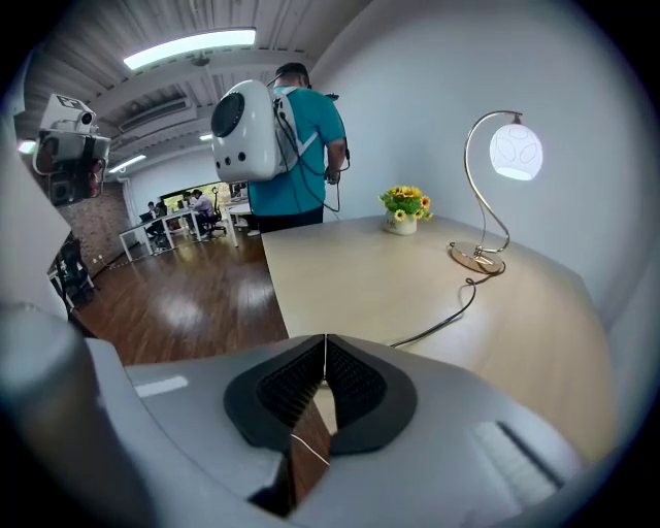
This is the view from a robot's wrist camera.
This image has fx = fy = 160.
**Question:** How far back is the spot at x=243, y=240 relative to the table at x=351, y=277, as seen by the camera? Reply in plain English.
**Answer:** 232.8 centimetres farther.

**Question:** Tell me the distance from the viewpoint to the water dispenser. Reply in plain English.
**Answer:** I don't see the water dispenser anywhere in the frame.

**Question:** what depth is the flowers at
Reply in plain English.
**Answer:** Somewhere near 43.9 centimetres.

